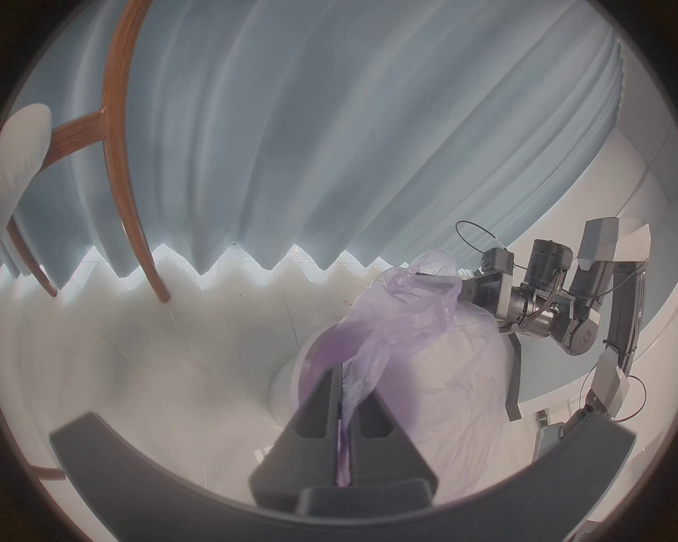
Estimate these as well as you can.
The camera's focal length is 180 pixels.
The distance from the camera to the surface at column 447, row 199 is 0.564 m.
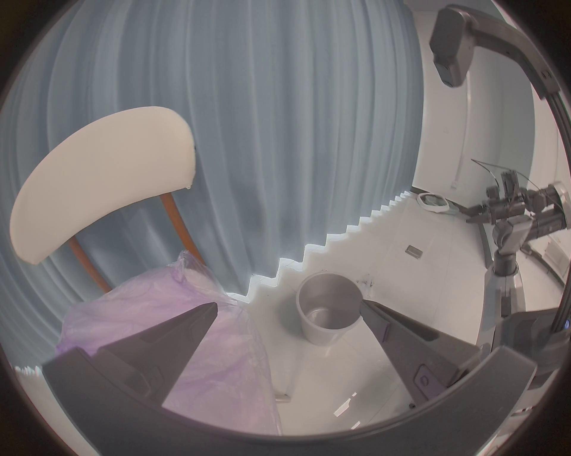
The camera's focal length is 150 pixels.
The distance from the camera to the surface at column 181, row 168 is 0.222 m.
